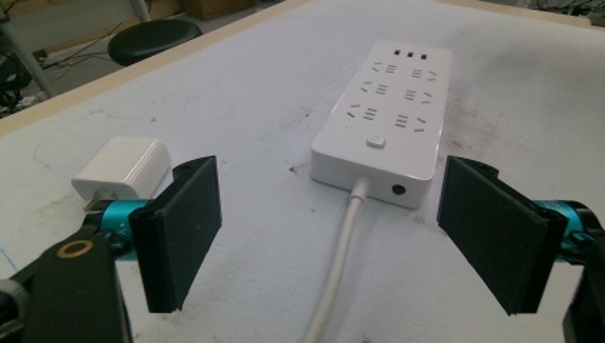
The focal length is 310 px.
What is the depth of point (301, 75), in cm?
36.0
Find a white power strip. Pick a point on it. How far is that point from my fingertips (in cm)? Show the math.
Where the fingertips would meet: at (329, 192), depth ≈ 11.4 cm
White power strip: at (385, 120), depth ≈ 24.4 cm
Forward = object depth − fingertip depth = 24.4 − 11.4 = 13.0 cm
Right of the fingertips ≈ 5.6 cm
Down from the fingertips ≈ -4.8 cm
Straight-line distance = √(forward² + right² + down²) = √(13.0² + 5.6² + (-4.8)²) = 14.9 cm
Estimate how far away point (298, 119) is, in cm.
29.7
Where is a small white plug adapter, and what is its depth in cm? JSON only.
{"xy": [123, 167], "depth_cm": 21.3}
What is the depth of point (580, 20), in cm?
47.6
